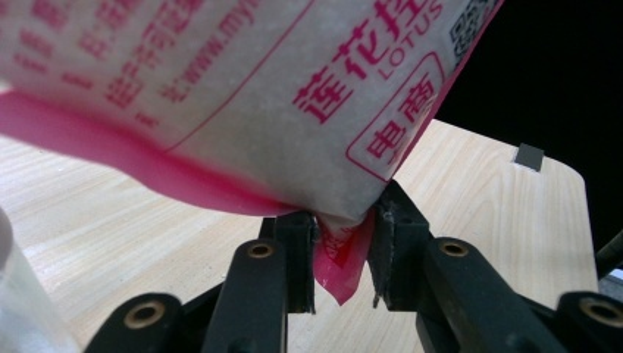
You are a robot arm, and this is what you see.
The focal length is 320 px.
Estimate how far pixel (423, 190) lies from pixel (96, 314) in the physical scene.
A straight line from pixel (96, 314) to pixel (423, 190) would be 20.0 centimetres long.
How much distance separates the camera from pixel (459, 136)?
The distance between the lens and pixel (459, 136) is 28.4 centimetres.
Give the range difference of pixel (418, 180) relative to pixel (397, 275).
The distance from the camera to pixel (418, 180) exceeds that to pixel (397, 275) by 15.8 centimetres.
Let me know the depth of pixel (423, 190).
The scene depth at pixel (423, 190) is 22.7 centimetres.
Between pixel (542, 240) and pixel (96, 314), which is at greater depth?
Depth comparison of pixel (542, 240) and pixel (96, 314): the farther is pixel (542, 240).
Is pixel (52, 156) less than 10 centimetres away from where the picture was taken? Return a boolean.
false
